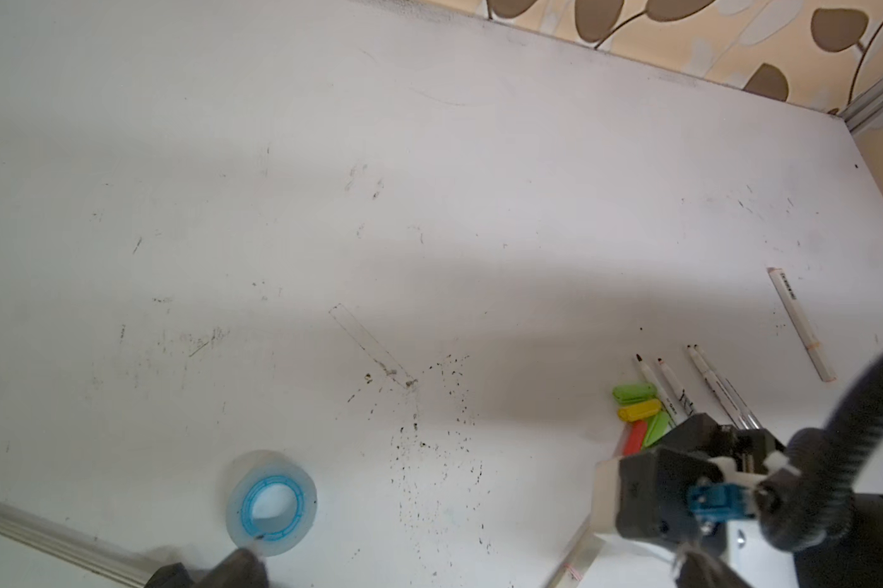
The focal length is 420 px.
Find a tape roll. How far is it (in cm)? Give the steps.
Pixel: (262, 530)
Edges: (241, 480), (301, 539)
Size in the image = √((301 − 241)² + (539 − 480)²) = 84 px
Physical size ≈ 5.0 cm
Distance from the camera = focal length × physical size ÷ size in the image = 420 × 5.0 ÷ 84 = 25.0 cm
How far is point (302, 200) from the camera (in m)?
0.361
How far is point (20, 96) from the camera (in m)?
0.322
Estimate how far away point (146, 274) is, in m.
0.303
